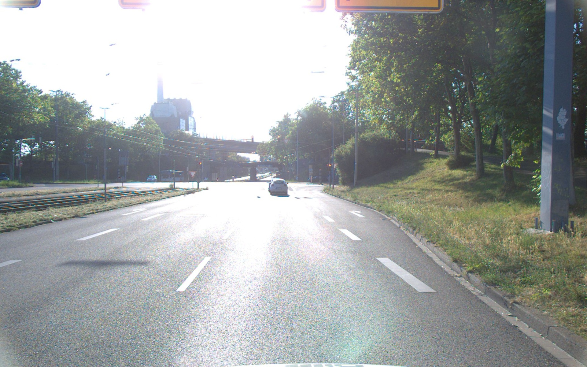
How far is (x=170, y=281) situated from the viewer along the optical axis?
7361mm

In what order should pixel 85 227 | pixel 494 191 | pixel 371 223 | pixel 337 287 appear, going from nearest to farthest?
pixel 337 287
pixel 85 227
pixel 371 223
pixel 494 191

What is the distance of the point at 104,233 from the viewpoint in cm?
1413

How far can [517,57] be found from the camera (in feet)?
48.4

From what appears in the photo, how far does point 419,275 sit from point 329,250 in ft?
9.69

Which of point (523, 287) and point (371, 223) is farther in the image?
point (371, 223)

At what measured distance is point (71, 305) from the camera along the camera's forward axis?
594cm

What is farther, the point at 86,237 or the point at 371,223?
the point at 371,223

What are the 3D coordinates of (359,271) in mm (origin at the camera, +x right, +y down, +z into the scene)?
(1034, 1471, 8368)

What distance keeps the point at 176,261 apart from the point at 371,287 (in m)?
3.92

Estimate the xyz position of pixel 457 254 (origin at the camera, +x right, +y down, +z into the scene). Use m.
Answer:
(2.93, 1.29, 9.10)

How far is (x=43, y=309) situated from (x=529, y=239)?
26.6 ft

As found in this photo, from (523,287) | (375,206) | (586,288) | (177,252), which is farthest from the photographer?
(375,206)

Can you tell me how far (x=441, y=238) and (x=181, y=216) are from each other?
11.9 m

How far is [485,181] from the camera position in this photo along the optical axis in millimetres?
29367

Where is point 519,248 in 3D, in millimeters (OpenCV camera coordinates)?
(3977, 1166, 8857)

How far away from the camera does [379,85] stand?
116 feet

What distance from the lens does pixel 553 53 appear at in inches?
445

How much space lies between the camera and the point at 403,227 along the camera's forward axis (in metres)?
16.4

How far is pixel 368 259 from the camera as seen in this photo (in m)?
9.47

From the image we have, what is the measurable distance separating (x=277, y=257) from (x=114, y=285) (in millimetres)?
3476

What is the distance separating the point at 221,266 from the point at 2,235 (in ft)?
29.7

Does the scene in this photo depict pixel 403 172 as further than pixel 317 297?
Yes
